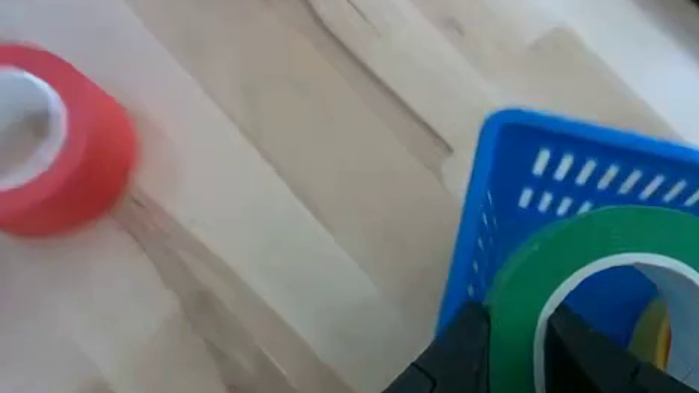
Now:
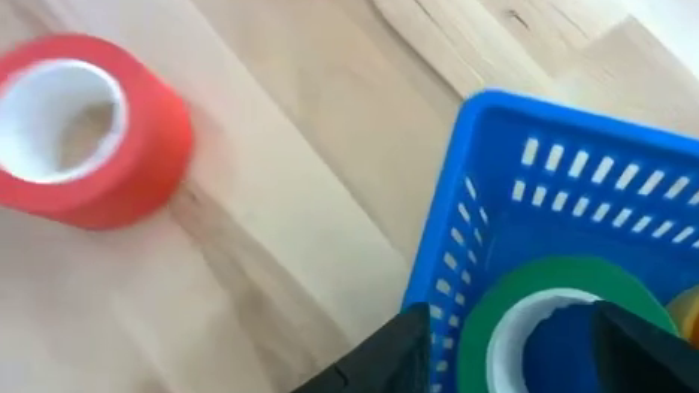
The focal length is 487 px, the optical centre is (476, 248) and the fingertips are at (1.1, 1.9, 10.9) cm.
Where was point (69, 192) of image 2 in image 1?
[6, 199]
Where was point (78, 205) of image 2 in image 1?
[17, 213]
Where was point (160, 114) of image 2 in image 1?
[101, 122]
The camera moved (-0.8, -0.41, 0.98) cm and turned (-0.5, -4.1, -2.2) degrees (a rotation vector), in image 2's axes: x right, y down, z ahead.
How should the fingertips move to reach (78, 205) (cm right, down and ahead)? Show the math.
Match in image 1: (17, 213)
Lens distortion: small
Corrected for the turn = (17, 213) rotated by (0.5, 4.1, 2.2) degrees = (80, 195)
Disparity in y = 195 - 205 = -10 px
Pixels from centre = 195 - 248 = -53 px
Depth = (focal length * move down - pixels from centre * move ahead) / disparity = (487 * (-0.41) - (-53) * 0.98) / (-10) = (-199.67 - (-51.94)) / (-10) = -147.73 / (-10) = 14.8 cm
Right of the camera = (x - centre x) * depth / focal length = (78 - 476) * 14.8 / 487 = -12.1 cm
Down from the camera = (y - centre y) * depth / focal length = (205 - 248) * 14.8 / 487 = -1.3 cm
Offset = (right, down, depth) - fingertips = (-12.1, -1.3, 14.8) - (1.1, 1.9, 10.9) = (-13.2, -3.2, 3.9) cm
Is that point where the fingertips would close? no
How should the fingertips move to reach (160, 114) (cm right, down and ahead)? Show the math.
Match in image 1: (101, 122)
Lens distortion: small
Corrected for the turn = (101, 122) rotated by (0.5, 4.1, 2.2) degrees = (158, 111)
Disparity in y = 111 - 114 = -3 px, too small to triangulate
Depth ~ 16.0 cm
Right of the camera ~ -10.5 cm
Down from the camera ~ -4.5 cm
Offset = (right, down, depth) - fingertips = (-10.5, -4.5, 16.0) - (1.1, 1.9, 10.9) = (-11.6, -6.4, 5.1) cm
Is that point where the fingertips would close? no
